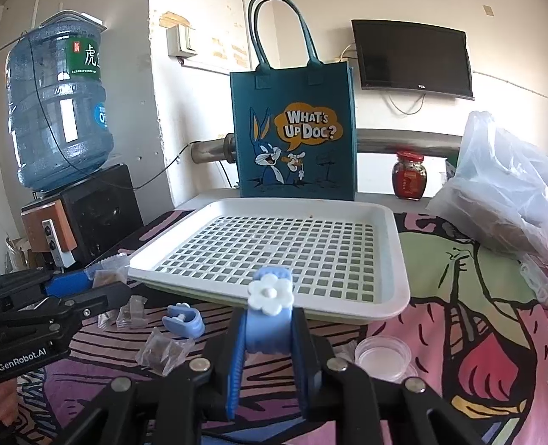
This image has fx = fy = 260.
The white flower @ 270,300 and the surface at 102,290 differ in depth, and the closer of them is the white flower @ 270,300.
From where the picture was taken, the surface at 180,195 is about 643 mm away.
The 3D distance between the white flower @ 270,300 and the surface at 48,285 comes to 177 mm.
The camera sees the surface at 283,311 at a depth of 108 mm.
